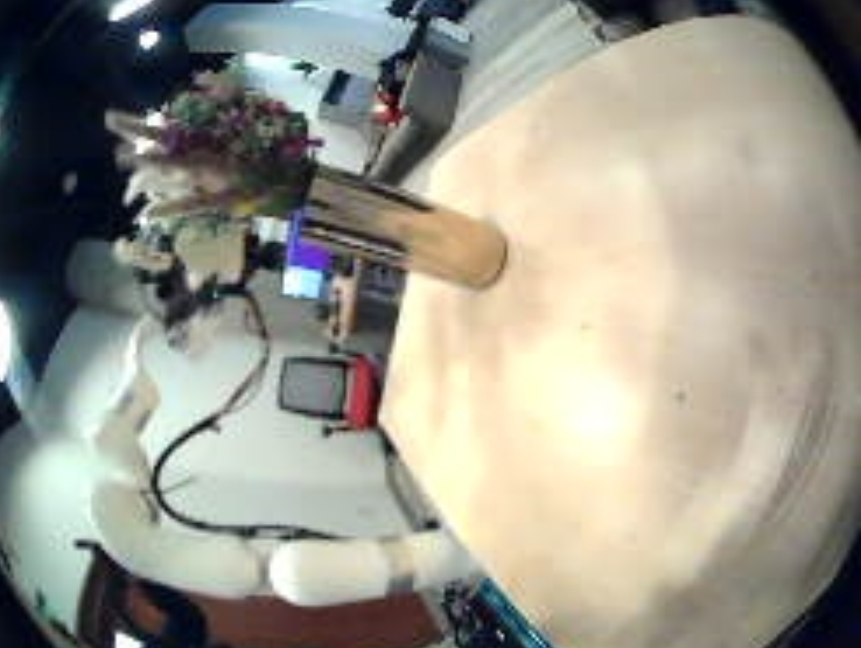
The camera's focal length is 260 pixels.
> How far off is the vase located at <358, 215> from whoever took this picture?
approx. 28 cm
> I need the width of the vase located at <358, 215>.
approx. 9 cm
